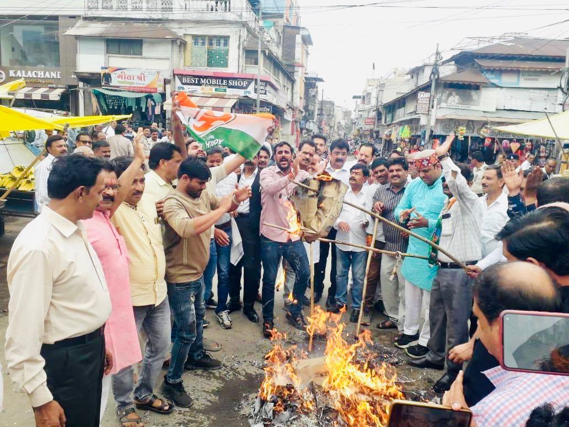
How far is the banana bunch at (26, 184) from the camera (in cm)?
837.5
